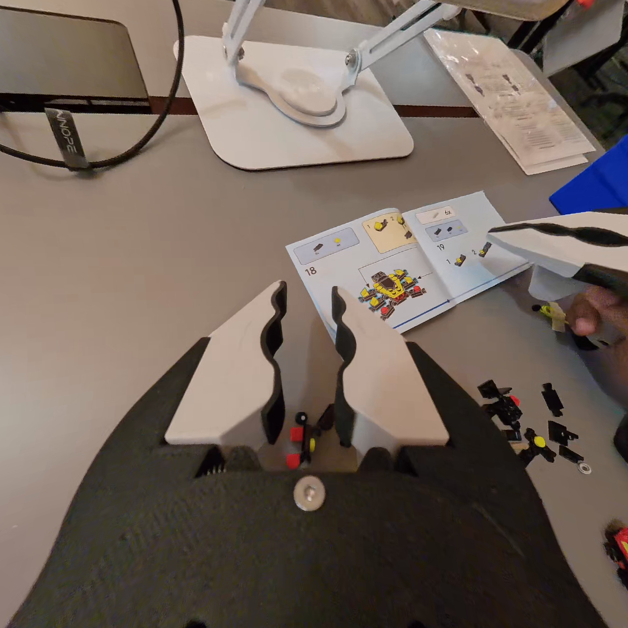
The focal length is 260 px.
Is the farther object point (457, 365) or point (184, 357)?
point (457, 365)

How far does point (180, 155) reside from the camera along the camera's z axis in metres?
0.215

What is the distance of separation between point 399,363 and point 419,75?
1.528 feet

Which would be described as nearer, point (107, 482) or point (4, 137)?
point (107, 482)

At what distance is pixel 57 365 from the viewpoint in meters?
0.146

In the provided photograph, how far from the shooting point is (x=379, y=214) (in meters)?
0.228

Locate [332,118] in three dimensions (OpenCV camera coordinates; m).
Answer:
(0.019, -0.201, 0.271)

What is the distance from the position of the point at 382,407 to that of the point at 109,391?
0.156 meters

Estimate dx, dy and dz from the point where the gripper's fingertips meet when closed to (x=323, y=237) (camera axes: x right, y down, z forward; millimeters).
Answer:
(8, -48, 64)

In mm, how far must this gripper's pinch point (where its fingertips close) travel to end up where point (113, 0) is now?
355

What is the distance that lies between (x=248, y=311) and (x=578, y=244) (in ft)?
0.754

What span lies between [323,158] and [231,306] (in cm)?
17.4

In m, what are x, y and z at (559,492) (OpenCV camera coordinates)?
(0.193, 0.140, 0.207)

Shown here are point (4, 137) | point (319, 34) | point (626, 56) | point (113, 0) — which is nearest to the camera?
point (4, 137)

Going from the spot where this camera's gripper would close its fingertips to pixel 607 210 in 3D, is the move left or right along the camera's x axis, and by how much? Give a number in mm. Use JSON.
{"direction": "right", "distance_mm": 218}

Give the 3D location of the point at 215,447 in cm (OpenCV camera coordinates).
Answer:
(-2.3, 3.2, 6.2)

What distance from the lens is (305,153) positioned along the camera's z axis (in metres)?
0.251

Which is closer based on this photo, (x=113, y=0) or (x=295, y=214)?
(x=295, y=214)

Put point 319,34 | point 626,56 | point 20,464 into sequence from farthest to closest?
point 626,56 → point 319,34 → point 20,464

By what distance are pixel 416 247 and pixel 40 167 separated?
284mm

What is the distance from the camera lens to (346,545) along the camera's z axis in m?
0.044

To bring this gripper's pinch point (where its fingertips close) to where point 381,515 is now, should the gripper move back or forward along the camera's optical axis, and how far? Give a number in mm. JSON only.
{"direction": "back", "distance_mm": 105}

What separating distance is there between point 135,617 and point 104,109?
0.312 m

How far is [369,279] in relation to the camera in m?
0.208

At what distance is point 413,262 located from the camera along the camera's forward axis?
0.220 metres

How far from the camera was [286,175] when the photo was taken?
9.44 inches

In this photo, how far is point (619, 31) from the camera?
182.1cm
